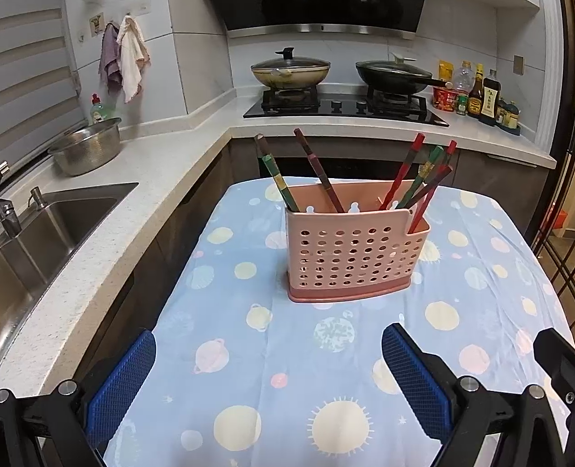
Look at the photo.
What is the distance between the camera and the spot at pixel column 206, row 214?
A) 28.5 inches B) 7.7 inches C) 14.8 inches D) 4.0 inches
A)

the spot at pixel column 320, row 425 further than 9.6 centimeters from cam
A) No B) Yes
B)

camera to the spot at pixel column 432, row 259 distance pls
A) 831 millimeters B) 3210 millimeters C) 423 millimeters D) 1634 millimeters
C)

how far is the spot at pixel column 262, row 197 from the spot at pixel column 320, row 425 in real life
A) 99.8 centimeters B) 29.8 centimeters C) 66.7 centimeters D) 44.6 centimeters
D)

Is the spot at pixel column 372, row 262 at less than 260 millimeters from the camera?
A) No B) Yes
A)

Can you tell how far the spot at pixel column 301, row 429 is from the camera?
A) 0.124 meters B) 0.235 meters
B)

